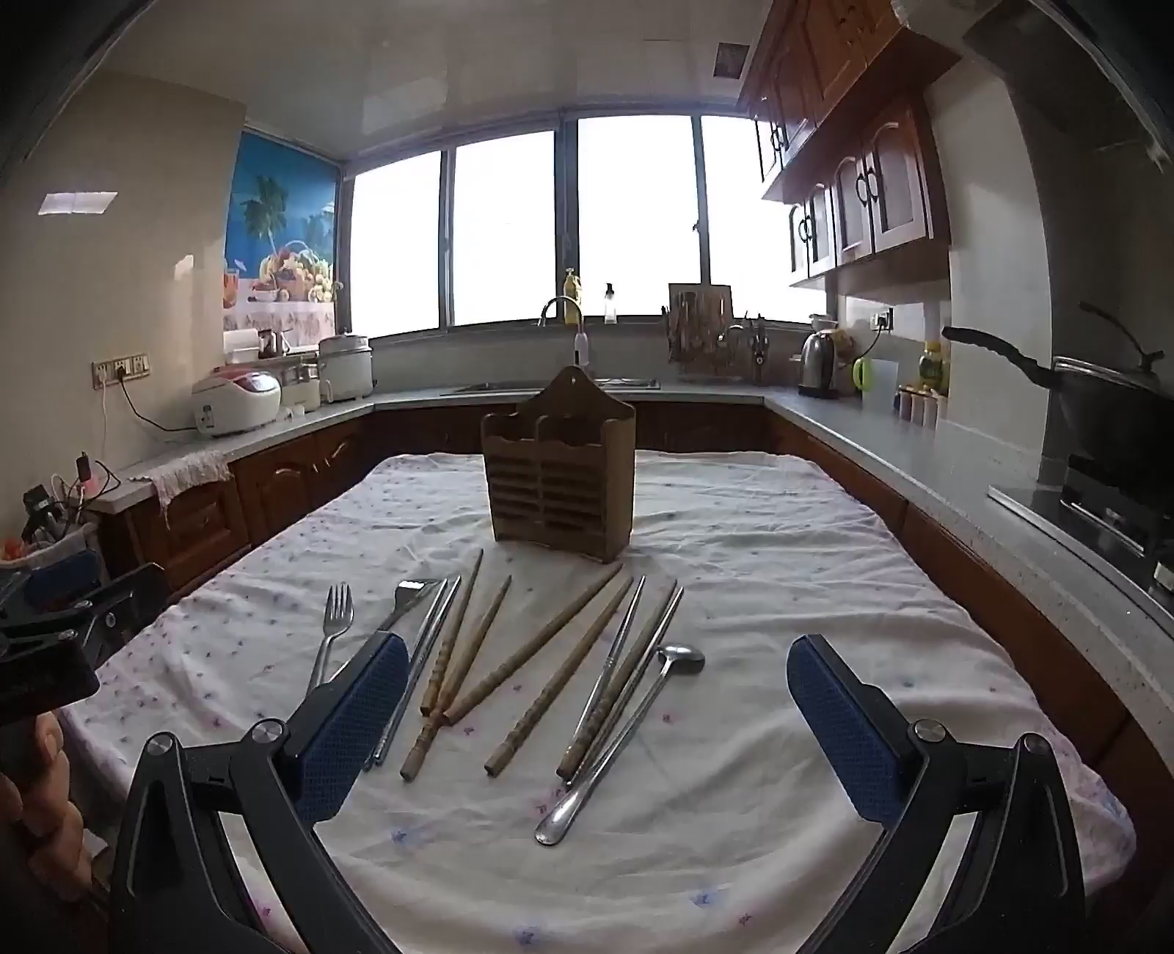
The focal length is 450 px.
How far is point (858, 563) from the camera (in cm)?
40.8
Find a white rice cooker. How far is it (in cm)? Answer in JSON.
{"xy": [237, 402], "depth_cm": 110.2}
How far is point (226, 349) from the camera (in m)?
1.285
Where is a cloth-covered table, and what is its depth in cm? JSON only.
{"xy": [807, 557], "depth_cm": 43.2}
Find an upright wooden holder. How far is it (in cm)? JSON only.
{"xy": [560, 478], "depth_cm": 44.2}
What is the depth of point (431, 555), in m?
0.458
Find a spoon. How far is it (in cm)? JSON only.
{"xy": [630, 726], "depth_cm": 24.3}
